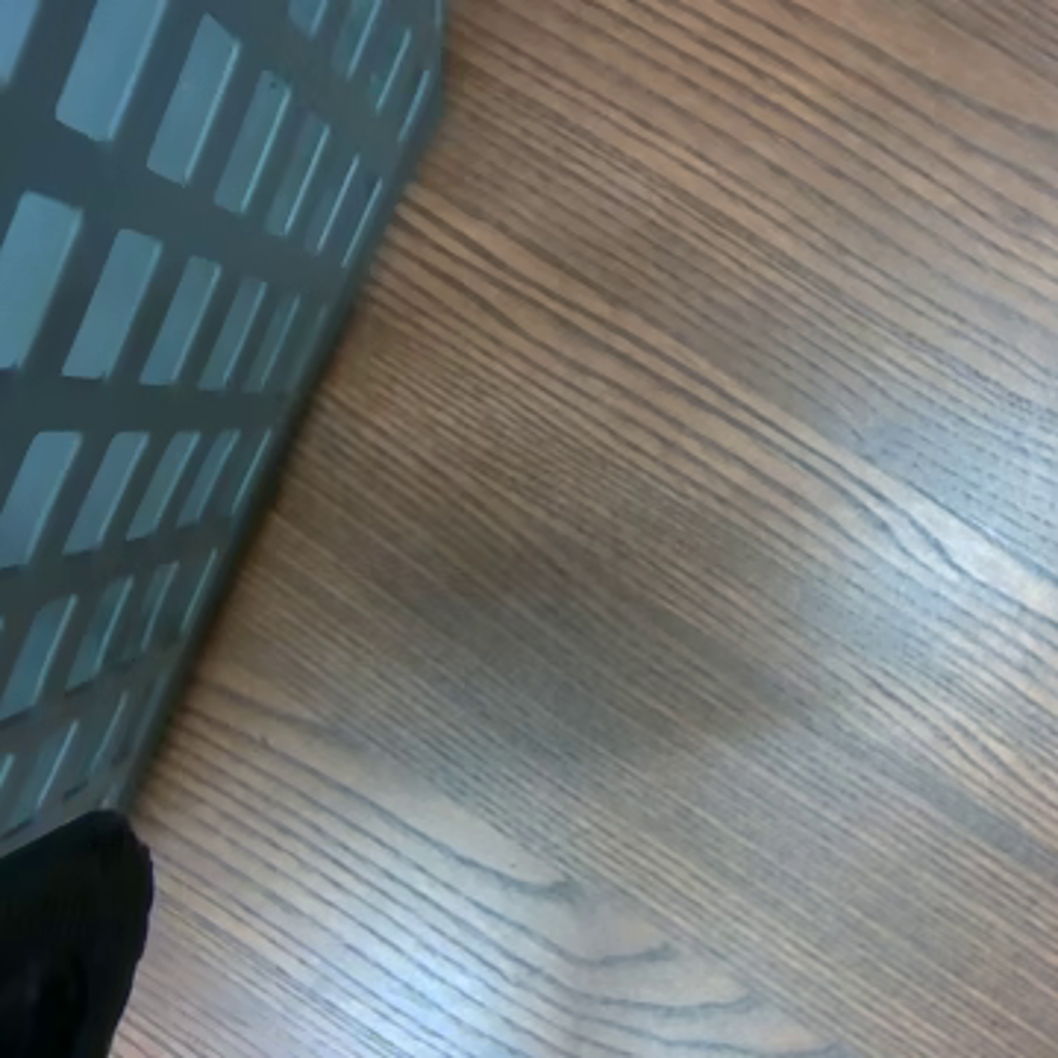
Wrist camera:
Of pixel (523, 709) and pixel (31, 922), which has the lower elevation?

Pixel (523, 709).

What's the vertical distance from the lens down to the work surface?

296 millimetres.

